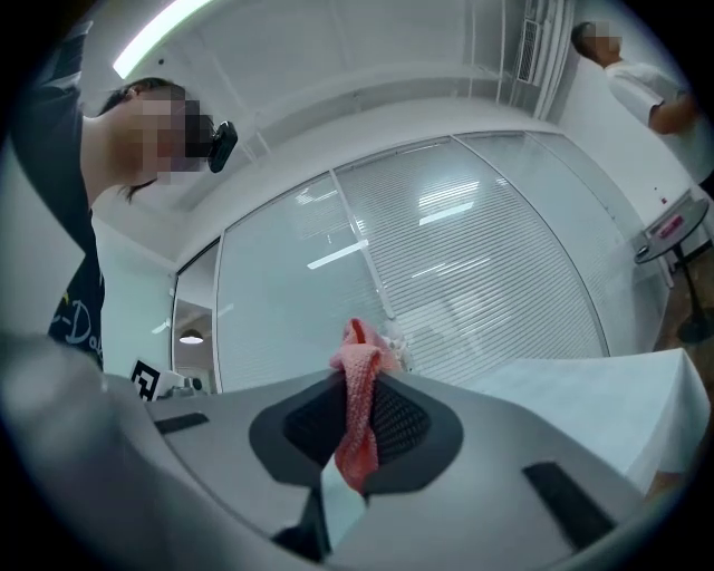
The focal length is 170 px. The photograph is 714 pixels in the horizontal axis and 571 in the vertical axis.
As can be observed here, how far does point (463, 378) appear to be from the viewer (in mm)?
564

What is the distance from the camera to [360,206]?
0.99 metres

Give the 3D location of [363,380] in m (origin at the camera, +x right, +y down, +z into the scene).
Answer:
(0.002, 0.055, 0.088)

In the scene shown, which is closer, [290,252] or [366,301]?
[366,301]

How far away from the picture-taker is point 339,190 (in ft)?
3.56

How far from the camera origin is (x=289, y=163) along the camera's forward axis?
142.0 cm

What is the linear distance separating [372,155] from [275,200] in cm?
88.6

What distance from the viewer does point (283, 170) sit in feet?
4.56

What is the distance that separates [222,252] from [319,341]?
119.7 cm

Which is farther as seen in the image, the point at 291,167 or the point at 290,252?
the point at 291,167

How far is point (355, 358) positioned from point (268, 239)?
1233 mm

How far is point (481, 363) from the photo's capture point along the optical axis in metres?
0.57

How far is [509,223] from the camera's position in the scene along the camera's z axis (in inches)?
28.91

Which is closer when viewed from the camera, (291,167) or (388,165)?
(388,165)

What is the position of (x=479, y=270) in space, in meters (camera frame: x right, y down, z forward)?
(0.567, -0.070, 0.698)

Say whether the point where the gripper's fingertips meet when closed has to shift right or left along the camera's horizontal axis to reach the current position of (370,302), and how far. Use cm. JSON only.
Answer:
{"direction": "right", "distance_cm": 6.0}

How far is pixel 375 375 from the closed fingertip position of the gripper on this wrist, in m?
0.02

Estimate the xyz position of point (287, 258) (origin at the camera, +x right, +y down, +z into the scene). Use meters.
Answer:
(-0.442, -0.165, 0.975)

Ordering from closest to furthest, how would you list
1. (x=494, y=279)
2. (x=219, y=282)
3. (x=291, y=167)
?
(x=494, y=279) < (x=219, y=282) < (x=291, y=167)

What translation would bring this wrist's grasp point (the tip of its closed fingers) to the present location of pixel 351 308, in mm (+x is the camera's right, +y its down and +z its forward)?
(-28, 56, 672)

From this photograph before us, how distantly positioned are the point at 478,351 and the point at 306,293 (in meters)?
0.85

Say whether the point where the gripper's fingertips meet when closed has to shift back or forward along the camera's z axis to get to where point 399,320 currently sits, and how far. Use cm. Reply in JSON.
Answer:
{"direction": "forward", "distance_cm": 60.0}

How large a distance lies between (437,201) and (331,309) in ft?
2.84

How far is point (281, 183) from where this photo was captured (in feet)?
4.24

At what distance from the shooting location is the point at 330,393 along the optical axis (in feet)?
0.24

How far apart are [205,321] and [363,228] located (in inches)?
91.40

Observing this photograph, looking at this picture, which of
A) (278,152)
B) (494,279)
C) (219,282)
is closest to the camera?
(494,279)
